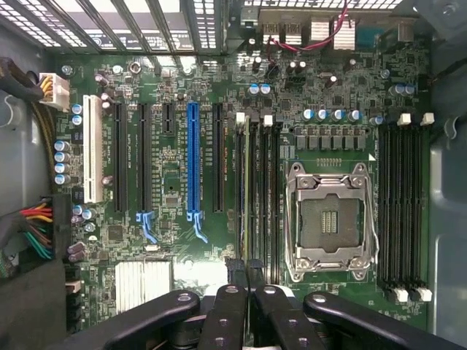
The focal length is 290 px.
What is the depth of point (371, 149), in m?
0.249
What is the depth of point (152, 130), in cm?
24.2
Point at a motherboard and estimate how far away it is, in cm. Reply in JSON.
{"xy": [266, 157], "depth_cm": 24.4}
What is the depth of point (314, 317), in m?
0.096
